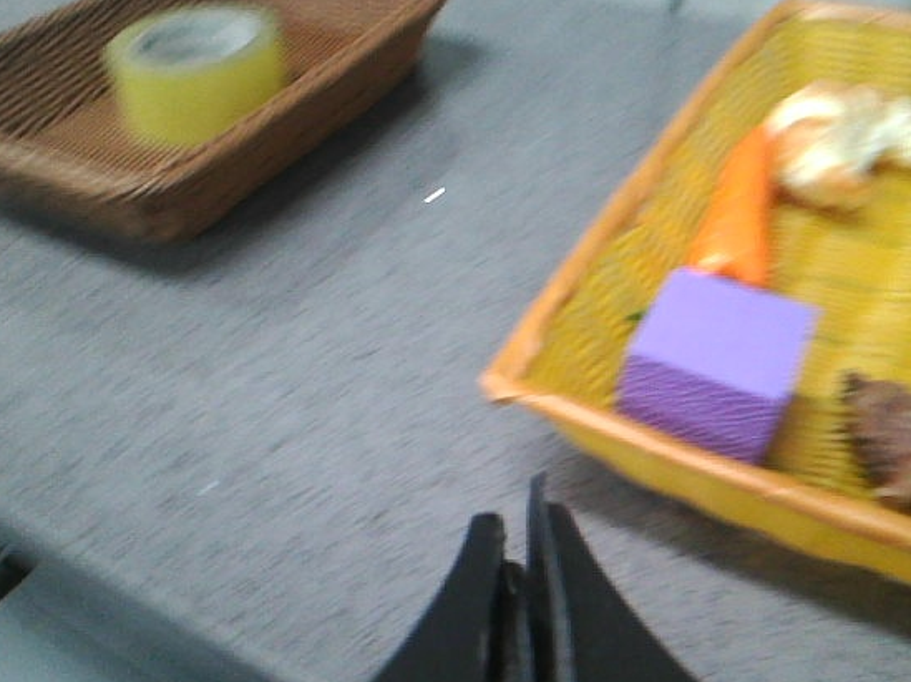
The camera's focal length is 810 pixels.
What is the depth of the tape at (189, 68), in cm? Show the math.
Real size ≈ 11.4 cm
Edges: (115, 96), (281, 49)
Size in pixels = √((281 − 115)² + (96 − 49)²) = 173 px
Distance from the camera = focal length × real size ÷ size in pixels = 810 × 11.4 ÷ 173 = 53.4 cm
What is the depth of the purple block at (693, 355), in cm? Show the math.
Real size ≈ 6.0 cm
Edges: (634, 336), (792, 388)
Size in pixels = √((792 − 634)² + (388 − 336)²) = 166 px
Distance from the camera = focal length × real size ÷ size in pixels = 810 × 6.0 ÷ 166 = 29.3 cm
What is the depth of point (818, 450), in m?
0.356
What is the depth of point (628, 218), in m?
0.406
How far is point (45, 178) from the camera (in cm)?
43.4
